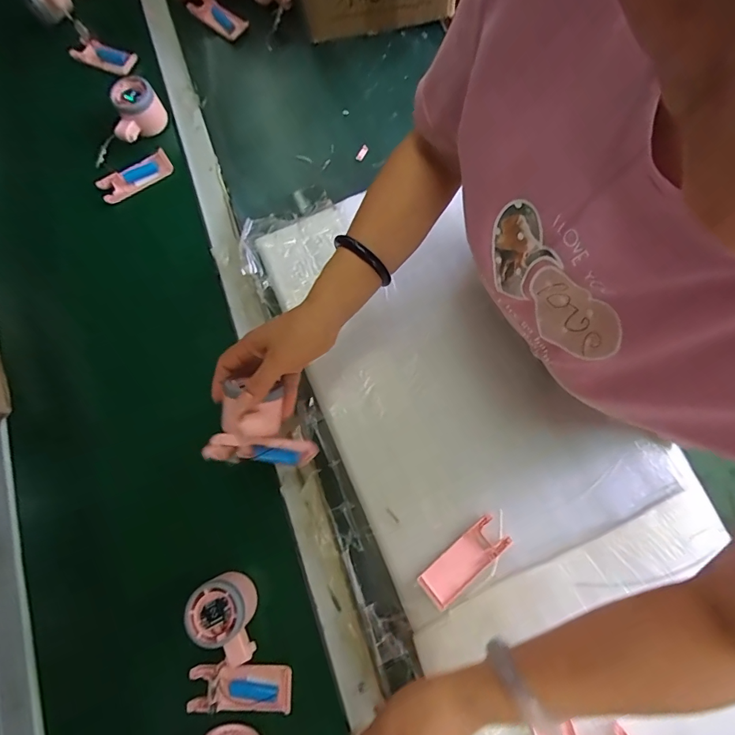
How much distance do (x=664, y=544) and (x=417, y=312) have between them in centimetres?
37.0

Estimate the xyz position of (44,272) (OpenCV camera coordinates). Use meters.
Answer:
(-0.477, -0.140, 0.612)

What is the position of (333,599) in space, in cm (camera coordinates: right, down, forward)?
(-3.7, 25.0, 44.7)

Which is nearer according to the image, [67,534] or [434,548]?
[434,548]

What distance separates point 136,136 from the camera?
1.951 feet

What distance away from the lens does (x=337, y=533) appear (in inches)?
18.16

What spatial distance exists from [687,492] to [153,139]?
0.834 meters

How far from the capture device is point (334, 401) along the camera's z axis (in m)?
0.490

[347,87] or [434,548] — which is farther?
[347,87]

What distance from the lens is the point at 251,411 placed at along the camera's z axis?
0.387 m

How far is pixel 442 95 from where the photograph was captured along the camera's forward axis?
32.6 centimetres

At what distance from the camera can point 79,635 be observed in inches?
23.12

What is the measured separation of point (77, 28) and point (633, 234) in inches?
34.50

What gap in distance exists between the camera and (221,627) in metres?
0.406

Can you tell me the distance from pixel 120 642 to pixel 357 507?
1.470ft

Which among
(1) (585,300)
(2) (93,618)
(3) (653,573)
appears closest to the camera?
(1) (585,300)

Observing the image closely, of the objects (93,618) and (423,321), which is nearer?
(423,321)

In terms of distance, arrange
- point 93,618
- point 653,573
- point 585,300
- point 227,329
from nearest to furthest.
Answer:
point 585,300
point 653,573
point 93,618
point 227,329

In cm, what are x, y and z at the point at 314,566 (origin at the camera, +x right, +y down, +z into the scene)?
(-5.9, 21.8, 45.6)

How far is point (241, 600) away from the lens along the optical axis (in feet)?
1.359

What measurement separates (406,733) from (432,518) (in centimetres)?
19.5

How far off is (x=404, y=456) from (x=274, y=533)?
0.386 meters

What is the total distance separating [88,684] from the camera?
0.563m
